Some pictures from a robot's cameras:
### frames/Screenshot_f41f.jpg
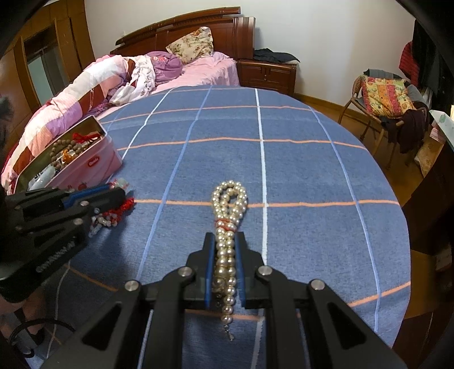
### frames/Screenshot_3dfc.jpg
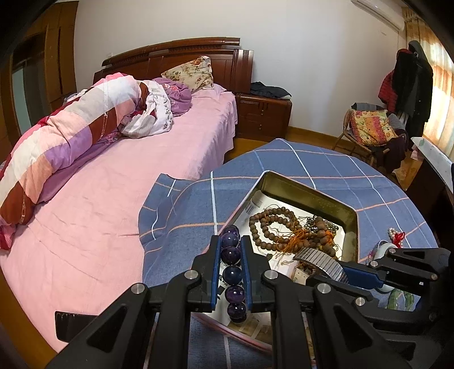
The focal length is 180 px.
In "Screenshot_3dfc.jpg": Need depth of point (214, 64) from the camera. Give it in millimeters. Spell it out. One thousand three hundred thirty-six millimetres
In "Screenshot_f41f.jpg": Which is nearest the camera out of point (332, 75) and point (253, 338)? Point (253, 338)
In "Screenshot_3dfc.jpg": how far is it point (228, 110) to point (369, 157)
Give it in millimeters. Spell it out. One thousand one hundred fifty-four millimetres
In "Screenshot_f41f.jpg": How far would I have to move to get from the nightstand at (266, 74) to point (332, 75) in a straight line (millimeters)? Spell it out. Seven hundred ninety-seven millimetres
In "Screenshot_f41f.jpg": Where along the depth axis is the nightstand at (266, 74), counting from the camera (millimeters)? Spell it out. One thousand two hundred fifteen millimetres
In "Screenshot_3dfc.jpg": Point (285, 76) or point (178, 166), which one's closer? Point (178, 166)
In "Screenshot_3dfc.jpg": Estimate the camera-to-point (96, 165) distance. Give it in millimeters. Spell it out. Five hundred forty-seven millimetres
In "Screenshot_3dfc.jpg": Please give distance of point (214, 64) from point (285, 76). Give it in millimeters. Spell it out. Seven hundred eighty-one millimetres
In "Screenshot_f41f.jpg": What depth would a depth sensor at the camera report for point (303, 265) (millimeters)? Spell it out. One hundred seven millimetres
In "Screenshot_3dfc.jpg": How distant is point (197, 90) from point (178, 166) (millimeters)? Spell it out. One thousand ninety-seven millimetres
